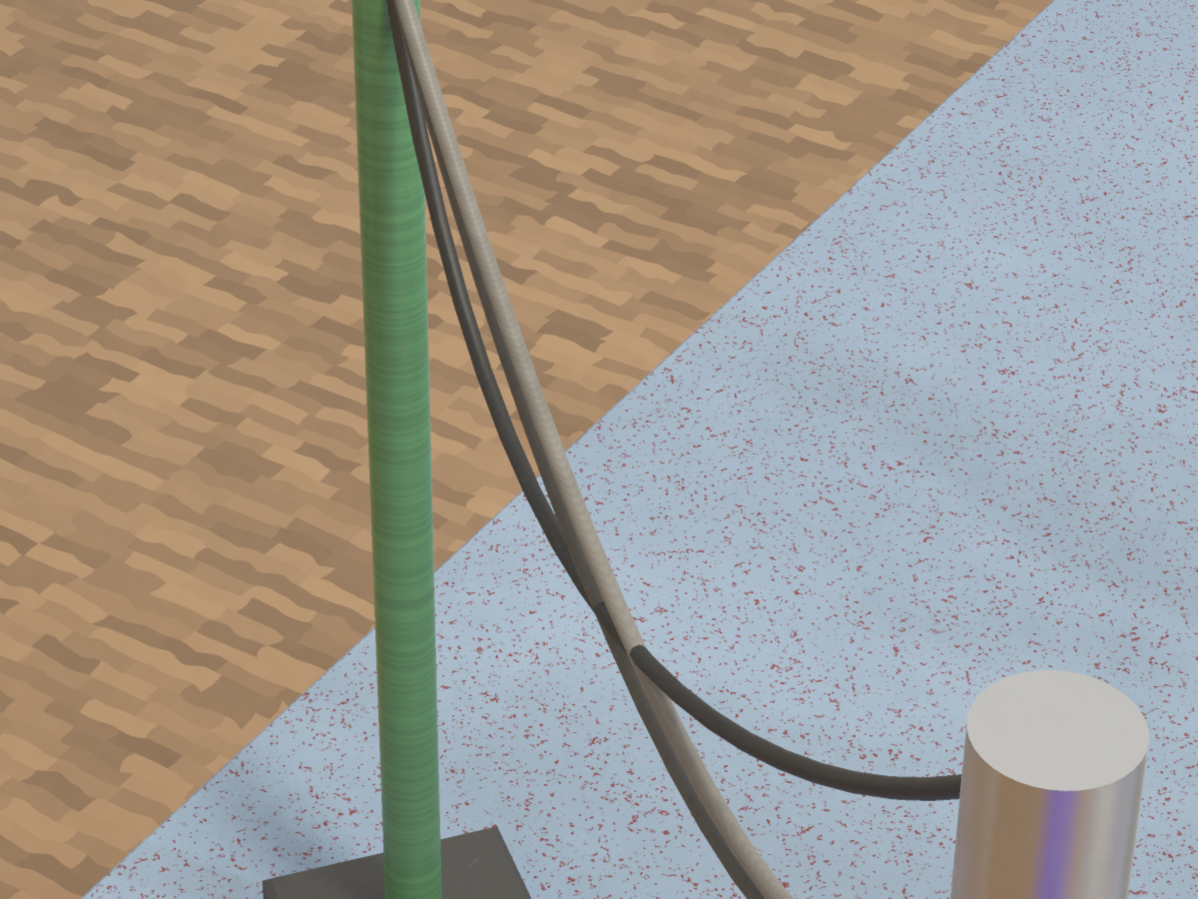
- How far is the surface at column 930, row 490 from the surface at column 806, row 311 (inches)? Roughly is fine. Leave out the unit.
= 4
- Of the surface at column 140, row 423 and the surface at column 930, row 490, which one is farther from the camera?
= surface at column 140, row 423
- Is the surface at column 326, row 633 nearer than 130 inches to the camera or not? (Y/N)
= Y
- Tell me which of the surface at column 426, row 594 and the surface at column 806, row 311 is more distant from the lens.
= surface at column 806, row 311
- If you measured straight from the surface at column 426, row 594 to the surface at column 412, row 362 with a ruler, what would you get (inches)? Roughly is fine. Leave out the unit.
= 3
